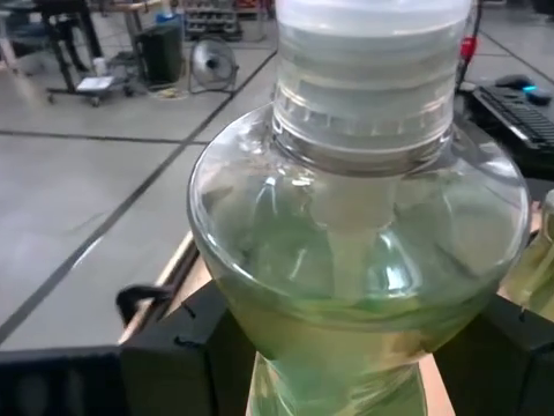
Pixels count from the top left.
The picture puts point (66, 102) at a depth of 3.78 metres.
Relative to the camera, point (553, 316) sits at a depth of 0.38 metres.
The real-world distance between point (428, 183) and point (132, 169) is approximately 2.80 metres.
